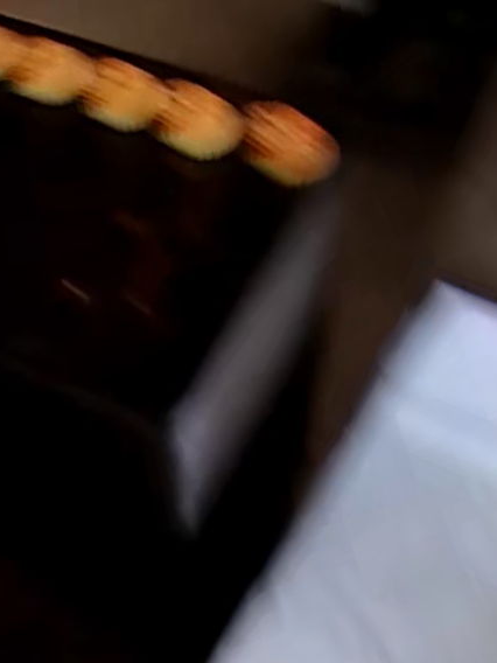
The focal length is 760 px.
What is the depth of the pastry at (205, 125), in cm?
77.5
